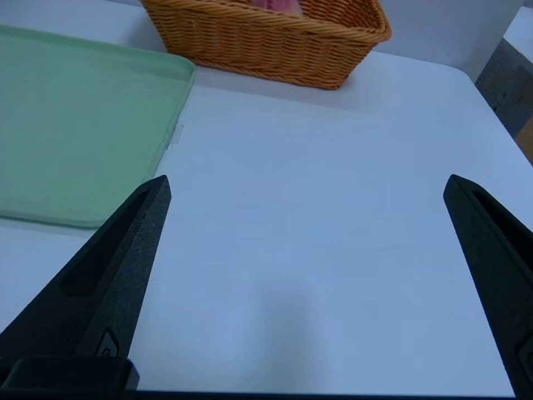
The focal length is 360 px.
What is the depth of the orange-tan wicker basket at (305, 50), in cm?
42.7
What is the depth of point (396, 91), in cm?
49.6
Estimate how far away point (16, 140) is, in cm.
30.5
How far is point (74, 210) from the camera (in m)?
0.266
